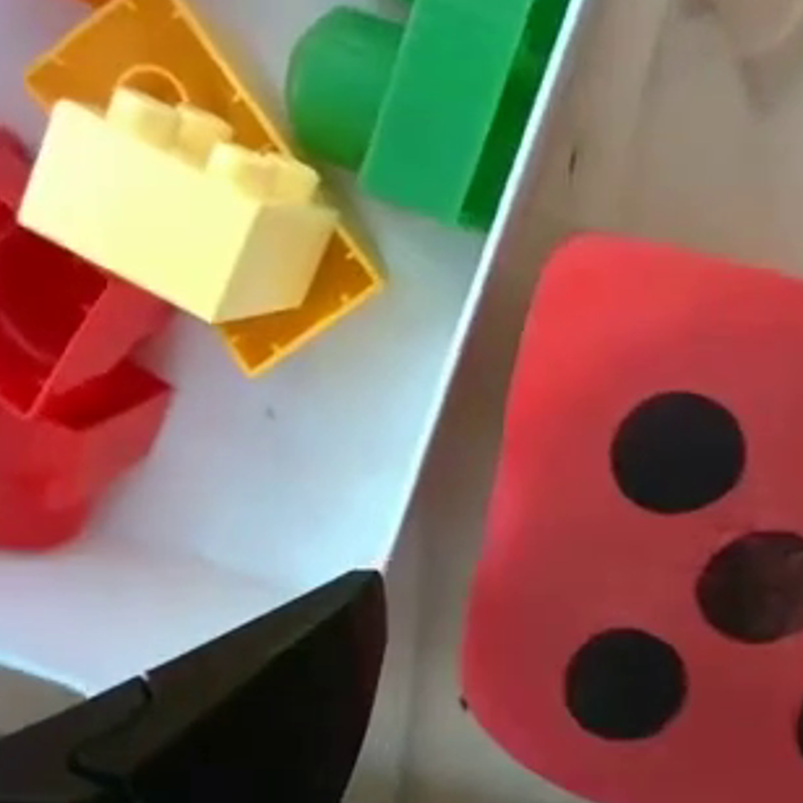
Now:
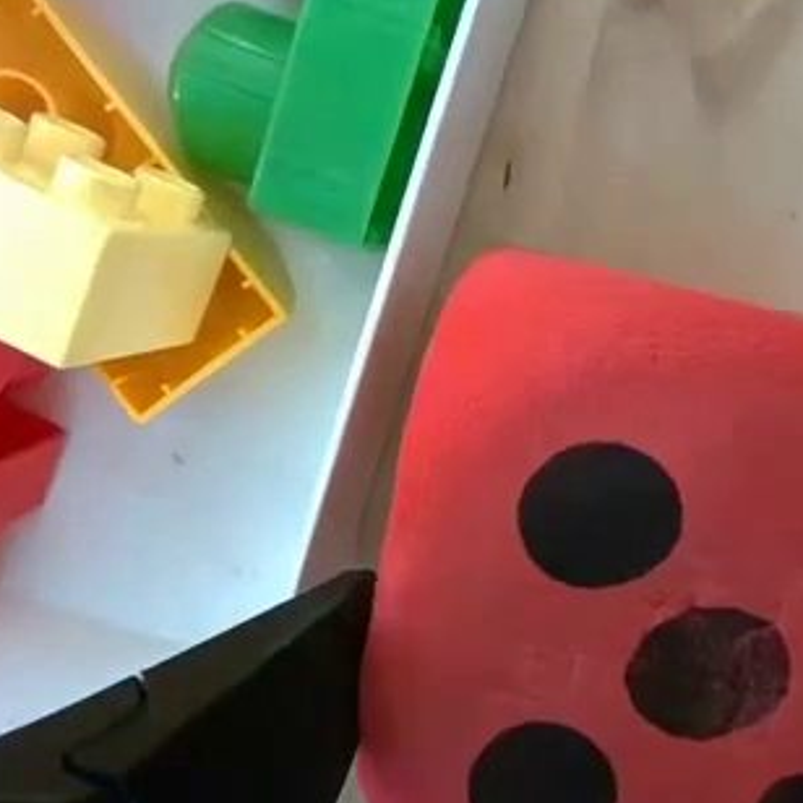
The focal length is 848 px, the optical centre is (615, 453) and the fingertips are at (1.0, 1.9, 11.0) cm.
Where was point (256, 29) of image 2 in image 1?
[363, 31]
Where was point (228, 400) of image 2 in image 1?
[317, 361]
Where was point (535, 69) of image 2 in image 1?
[598, 68]
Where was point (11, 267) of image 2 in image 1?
[177, 235]
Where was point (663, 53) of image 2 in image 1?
[714, 55]
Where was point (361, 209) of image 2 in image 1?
[456, 192]
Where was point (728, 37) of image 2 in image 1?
[776, 37]
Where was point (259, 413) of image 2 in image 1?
[346, 373]
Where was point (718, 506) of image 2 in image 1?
[776, 446]
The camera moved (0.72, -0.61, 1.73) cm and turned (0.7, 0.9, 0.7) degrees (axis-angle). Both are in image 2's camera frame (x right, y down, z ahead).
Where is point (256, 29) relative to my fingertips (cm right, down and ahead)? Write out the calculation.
Same point in image 1: (363, 31)
Lens distortion: small
Without the rotation = (363, 31) rotated by (-0.7, -0.9, -0.7) degrees = (345, 45)
Disparity in x = 345 - 256 = 89 px
Pixels from centre = 345 - 615 = -270 px
Depth = (focal length * move right - pixels from centre * move ahead) / disparity = (848 * 0.72 - (-270) * 1.73) / 89 = (610.56 - (-467.1)) / 89 = 1077.66 / 89 = 12.1 cm
Right of the camera = (x - centre x) * depth / focal length = (256 - 615) * 12.1 / 848 = -5.1 cm
Down from the camera = (y - centre y) * depth / focal length = (29 - 453) * 12.1 / 848 = -6.0 cm
From the fingertips = (right, down, depth) - fingertips = (-5.1, -6.0, 12.1) - (1.0, 1.9, 11.0) = (-6.1, -7.9, 1.1) cm
Between the fingers? no
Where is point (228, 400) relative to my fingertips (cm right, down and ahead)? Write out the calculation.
Same point in image 1: (317, 361)
Lens distortion: small
Without the rotation = (317, 361) rotated by (-0.7, -0.9, -0.7) degrees = (301, 375)
Disparity in x = 301 - 228 = 73 px
Pixels from centre = 301 - 615 = -314 px
Depth = (focal length * move right - pixels from centre * move ahead) / disparity = (848 * 0.72 - (-314) * 1.73) / 73 = (610.56 - (-543.22)) / 73 = 1153.78 / 73 = 15.8 cm
Right of the camera = (x - centre x) * depth / focal length = (228 - 615) * 15.8 / 848 = -7.2 cm
Down from the camera = (y - centre y) * depth / focal length = (400 - 453) * 15.8 / 848 = -1.0 cm
From the fingertips = (right, down, depth) - fingertips = (-7.2, -1.0, 15.8) - (1.0, 1.9, 11.0) = (-8.2, -2.9, 4.8) cm
Between the fingers? no
